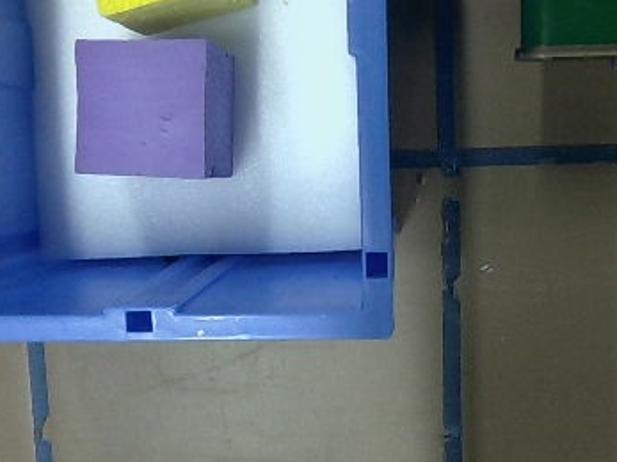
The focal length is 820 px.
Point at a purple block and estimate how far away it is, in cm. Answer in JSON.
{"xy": [157, 96], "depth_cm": 35.7}
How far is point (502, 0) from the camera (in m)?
0.429
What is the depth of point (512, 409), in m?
0.461
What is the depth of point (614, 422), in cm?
45.8
